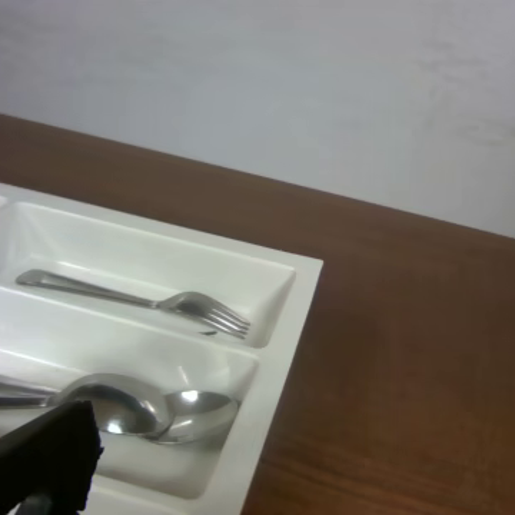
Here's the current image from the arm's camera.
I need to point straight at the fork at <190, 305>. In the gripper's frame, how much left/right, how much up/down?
3.9 inches left and 4.6 inches down
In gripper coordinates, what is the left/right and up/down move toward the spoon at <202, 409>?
2.8 inches left and 5.3 inches down
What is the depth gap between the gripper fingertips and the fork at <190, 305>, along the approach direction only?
about 9.6 inches
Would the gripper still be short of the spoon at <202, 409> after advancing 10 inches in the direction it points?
no
